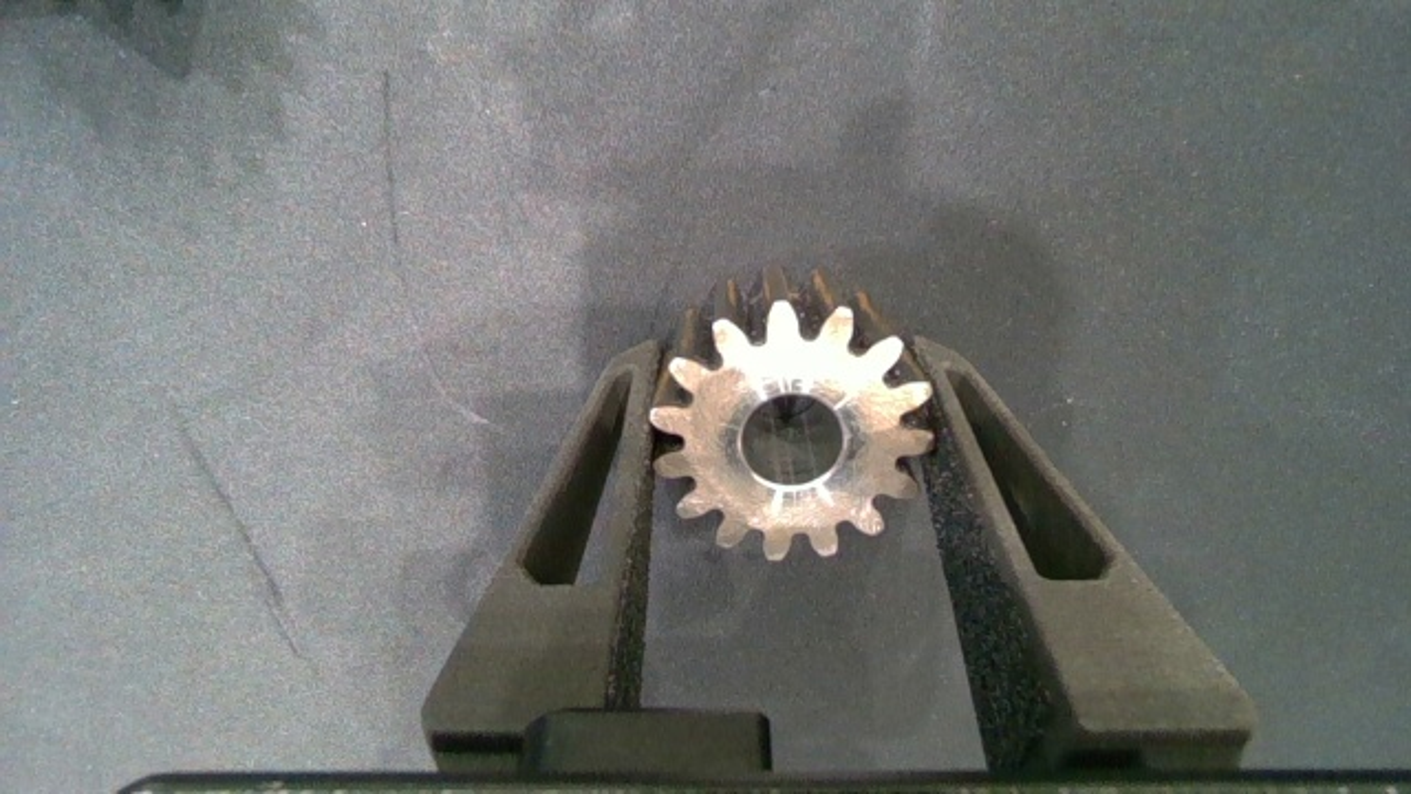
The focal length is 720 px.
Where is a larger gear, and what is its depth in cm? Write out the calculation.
Location: (796, 367)
Opposite edges: (658, 430), (916, 430)
Span in pixels = 916 - 658 = 258 px
True span ≈ 3.6 cm
Distance from the camera = focal length · true span / span in pixels = 720 · 3.6 / 258 = 10.0 cm
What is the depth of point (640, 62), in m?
0.107
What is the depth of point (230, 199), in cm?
11.6
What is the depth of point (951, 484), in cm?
9.6
